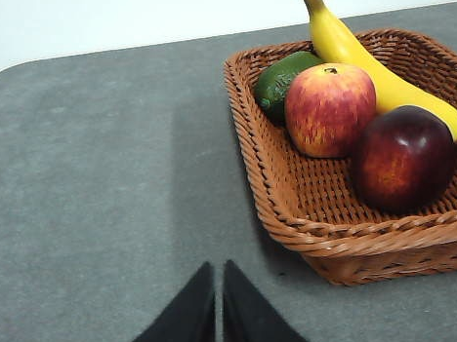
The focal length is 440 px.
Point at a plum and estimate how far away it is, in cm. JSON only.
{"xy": [402, 158], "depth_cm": 26.5}
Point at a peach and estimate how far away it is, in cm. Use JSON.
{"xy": [329, 109], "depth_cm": 32.1}
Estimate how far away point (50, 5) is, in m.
0.662
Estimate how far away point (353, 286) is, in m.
0.261
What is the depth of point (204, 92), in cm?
52.9
